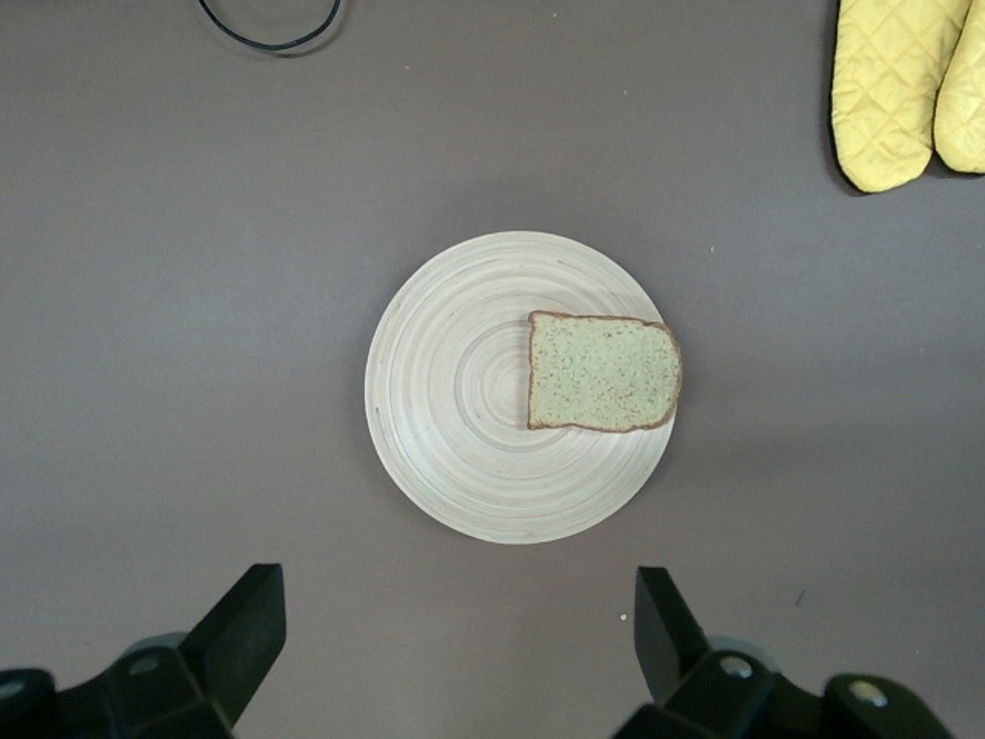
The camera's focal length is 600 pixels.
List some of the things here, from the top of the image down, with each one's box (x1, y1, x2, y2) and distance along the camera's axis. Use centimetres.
- yellow oven mitt: [831, 0, 971, 192]; 57.5 cm
- round white plate: [365, 232, 673, 543]; 59.7 cm
- bread slice: [526, 311, 682, 433]; 56.7 cm

